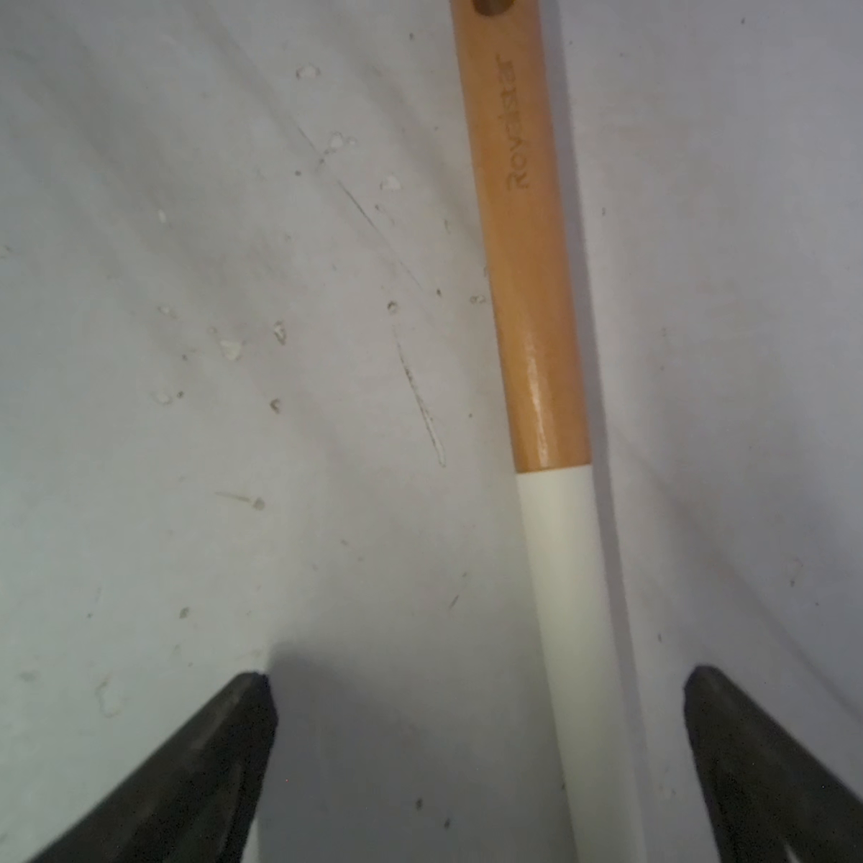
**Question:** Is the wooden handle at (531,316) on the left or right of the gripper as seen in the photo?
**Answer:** Right

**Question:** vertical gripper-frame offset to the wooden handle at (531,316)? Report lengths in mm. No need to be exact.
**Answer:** Up 59 mm

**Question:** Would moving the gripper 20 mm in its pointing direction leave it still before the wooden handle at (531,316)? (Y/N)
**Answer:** Y

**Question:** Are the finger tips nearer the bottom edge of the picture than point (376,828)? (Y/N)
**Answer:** N

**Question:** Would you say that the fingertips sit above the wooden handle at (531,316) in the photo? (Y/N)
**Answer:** N

